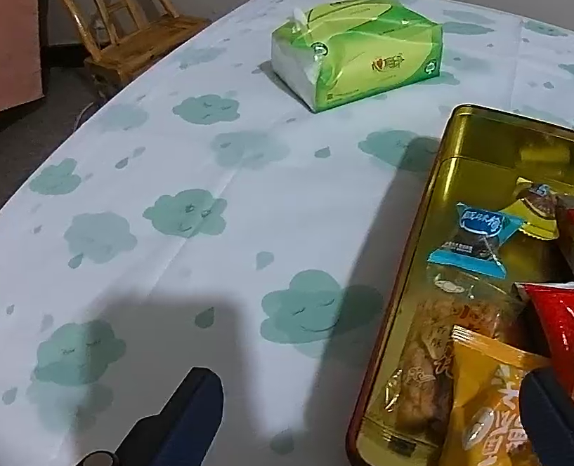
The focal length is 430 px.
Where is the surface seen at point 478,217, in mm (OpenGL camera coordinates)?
(106, 10, -224)

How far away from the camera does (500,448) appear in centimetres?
14.0

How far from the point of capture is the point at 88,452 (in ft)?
0.632

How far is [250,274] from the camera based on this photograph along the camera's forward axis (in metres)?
0.254

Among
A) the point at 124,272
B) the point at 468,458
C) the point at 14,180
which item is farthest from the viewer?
the point at 14,180

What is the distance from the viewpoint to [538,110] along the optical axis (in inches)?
13.02

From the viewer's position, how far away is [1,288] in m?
0.275

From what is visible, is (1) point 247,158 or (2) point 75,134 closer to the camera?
(1) point 247,158

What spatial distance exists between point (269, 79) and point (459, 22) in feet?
0.863

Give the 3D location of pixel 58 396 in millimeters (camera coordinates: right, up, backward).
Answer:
(-138, -90, -215)

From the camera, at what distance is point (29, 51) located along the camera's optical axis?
5.037 ft

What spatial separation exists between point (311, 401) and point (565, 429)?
0.466ft

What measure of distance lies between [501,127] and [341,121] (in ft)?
0.427

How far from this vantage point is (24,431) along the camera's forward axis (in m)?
0.202

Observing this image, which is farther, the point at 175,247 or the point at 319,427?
the point at 175,247

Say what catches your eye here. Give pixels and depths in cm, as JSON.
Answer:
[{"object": "gold tin", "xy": [486, 138], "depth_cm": 26.7}]

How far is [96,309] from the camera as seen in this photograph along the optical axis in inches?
9.91

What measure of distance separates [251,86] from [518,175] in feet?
0.823
